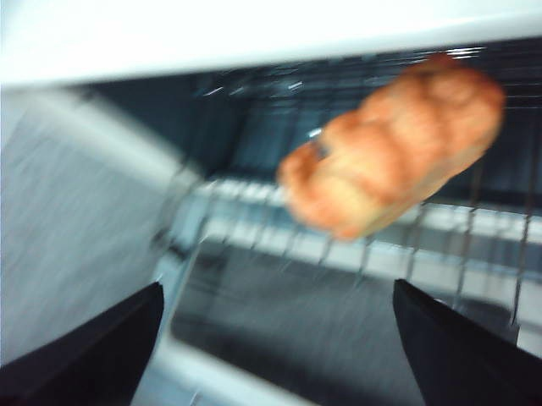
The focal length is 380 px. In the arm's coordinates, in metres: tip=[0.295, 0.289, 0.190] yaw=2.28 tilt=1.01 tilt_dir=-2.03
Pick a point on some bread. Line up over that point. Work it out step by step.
Bread: pixel (398, 144)
Going straight down, the gripper lands at: (411, 357)
Offset right in the picture ≈ 0.039 m (as if seen from straight overhead; perspective puts the point's pixel left of the landing spot)
Offset up in the picture ≈ 0.068 m
Picture right, in the arm's axes = (cos(yaw), sin(yaw)) = (cos(2.28), sin(2.28)) = (-0.651, 0.759)
Picture up, in the arm's axes = (-sin(yaw), cos(yaw)) = (-0.759, -0.651)
Move = offset right × picture right + offset up × picture up = 0.039 × (-0.651, 0.759) + 0.068 × (-0.759, -0.651) = (-0.077, -0.015) m
Target = tip + move = (0.295, 0.289) + (-0.077, -0.015) = (0.218, 0.274) m
Distance to move = √((-0.077)² + (-0.015)²) = 0.078 m
Already lined up (within 0.02 m)? 0.078 ≥ 0.02, so no
